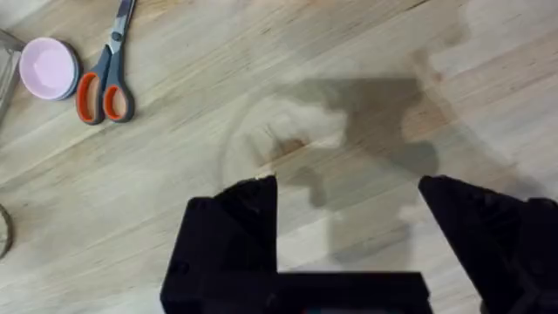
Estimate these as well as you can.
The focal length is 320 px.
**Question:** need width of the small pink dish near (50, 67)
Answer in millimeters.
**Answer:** around 86 mm

